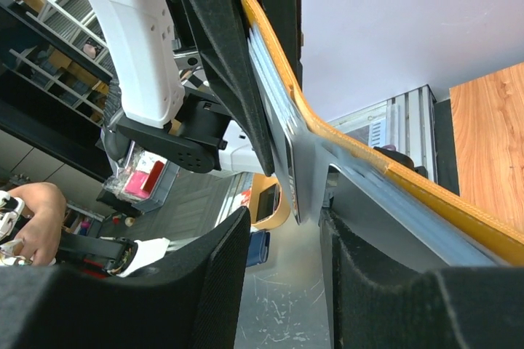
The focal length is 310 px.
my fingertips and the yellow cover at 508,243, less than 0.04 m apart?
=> No.
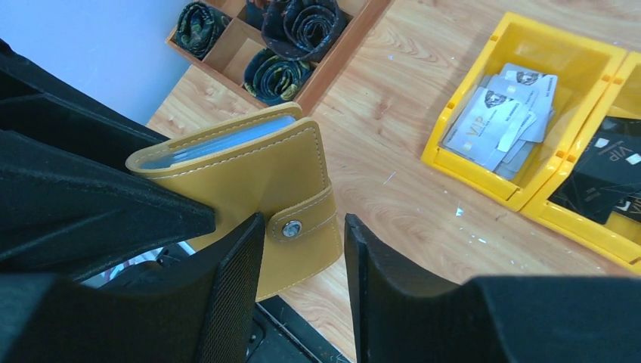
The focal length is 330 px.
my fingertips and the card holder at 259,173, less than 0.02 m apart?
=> No.
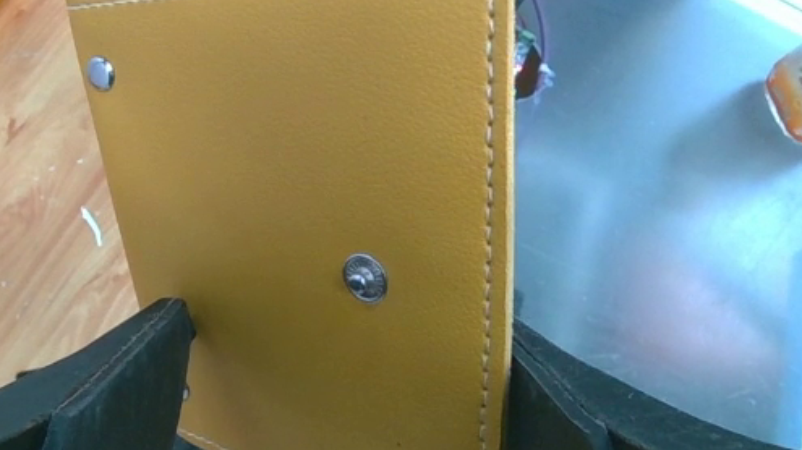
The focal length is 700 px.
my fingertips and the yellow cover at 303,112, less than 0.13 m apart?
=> Yes.
